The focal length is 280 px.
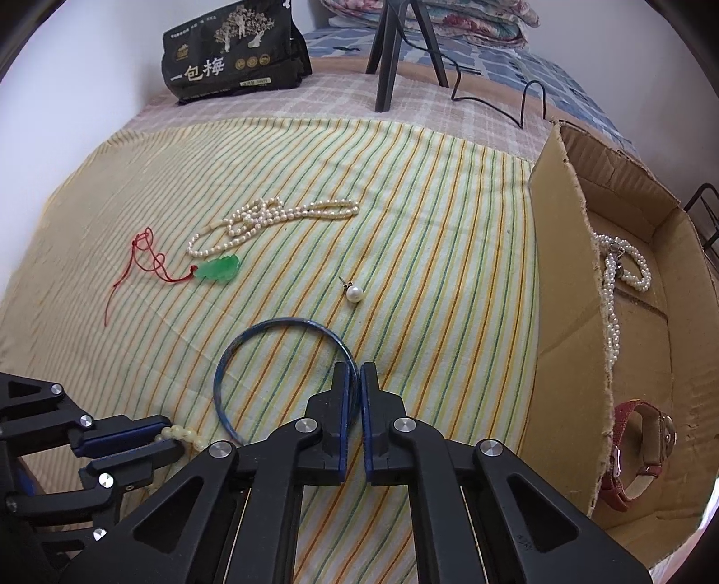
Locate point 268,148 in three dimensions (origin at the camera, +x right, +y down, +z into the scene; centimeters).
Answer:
(-7.7, -12.4, 20.8)

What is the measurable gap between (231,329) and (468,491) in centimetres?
12.9

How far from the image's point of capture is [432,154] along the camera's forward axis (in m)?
0.196

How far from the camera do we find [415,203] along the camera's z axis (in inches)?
6.76

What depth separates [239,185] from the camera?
187 millimetres

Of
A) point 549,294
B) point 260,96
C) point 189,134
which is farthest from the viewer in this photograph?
point 260,96

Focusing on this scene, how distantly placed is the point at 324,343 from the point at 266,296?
42mm

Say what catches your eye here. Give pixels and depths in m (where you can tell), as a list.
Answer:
- pearl earring (353, 295): 0.138 m
- pearl strand (626, 269)
- red-strapped watch (640, 455)
- cardboard box (562, 360): 0.092 m
- bangle (251, 342)
- pearl necklace (269, 220)

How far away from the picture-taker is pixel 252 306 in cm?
14.0

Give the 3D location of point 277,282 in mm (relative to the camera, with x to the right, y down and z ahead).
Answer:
(-44, -5, 146)

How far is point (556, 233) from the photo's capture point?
0.121 metres

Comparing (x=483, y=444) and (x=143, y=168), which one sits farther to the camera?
(x=143, y=168)

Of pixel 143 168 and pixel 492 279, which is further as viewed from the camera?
pixel 143 168

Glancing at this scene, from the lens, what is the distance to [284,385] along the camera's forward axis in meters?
0.121

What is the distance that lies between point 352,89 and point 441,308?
0.298 metres

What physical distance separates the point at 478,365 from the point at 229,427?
0.403 feet

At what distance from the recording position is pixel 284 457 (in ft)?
0.207

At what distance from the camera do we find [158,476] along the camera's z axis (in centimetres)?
9.4
